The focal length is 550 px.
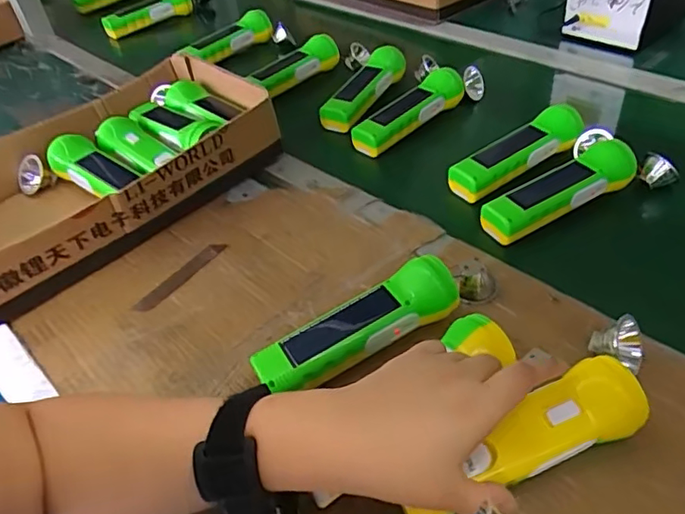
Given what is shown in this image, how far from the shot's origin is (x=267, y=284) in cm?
50.1

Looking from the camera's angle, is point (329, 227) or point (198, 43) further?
point (198, 43)

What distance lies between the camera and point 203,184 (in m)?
0.584

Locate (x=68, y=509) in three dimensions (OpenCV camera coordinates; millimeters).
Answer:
(-156, 144, 323)

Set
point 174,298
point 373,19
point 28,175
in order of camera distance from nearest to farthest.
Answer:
point 174,298
point 28,175
point 373,19

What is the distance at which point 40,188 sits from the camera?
64.3cm

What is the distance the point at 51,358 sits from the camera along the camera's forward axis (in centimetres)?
46.8

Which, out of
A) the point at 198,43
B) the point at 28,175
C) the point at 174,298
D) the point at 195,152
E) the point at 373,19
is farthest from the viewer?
the point at 373,19

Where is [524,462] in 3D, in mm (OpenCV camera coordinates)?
(110, 124, 328)

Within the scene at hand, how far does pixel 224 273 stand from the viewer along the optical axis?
0.519m

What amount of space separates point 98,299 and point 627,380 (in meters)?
0.442

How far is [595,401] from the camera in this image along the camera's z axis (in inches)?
13.34

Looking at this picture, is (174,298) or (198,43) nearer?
(174,298)

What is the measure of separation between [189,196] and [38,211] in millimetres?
195

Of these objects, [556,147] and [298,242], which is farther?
[556,147]

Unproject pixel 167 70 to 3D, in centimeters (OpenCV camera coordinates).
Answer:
(-22.7, -24.2, 72.2)

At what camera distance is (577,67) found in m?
0.789

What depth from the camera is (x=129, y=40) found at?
104.3cm

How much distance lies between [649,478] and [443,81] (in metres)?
0.531

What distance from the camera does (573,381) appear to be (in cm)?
35.2

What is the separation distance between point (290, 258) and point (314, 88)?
0.392 metres

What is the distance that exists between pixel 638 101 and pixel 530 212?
0.418 meters

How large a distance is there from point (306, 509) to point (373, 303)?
155mm
